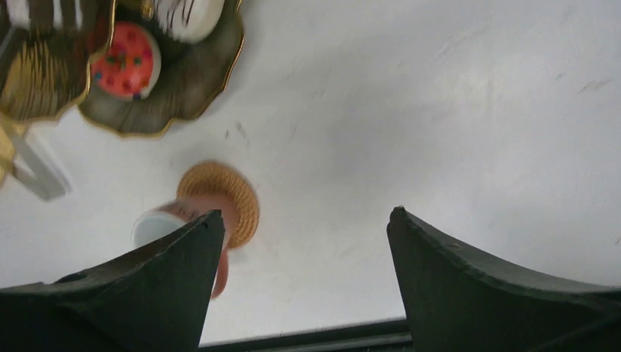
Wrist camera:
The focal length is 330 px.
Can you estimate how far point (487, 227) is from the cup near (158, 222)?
282 millimetres
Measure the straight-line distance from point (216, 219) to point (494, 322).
105 millimetres
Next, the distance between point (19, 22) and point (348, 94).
223 millimetres
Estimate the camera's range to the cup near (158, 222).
264 millimetres
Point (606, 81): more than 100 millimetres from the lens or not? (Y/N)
Y
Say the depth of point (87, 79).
196 millimetres
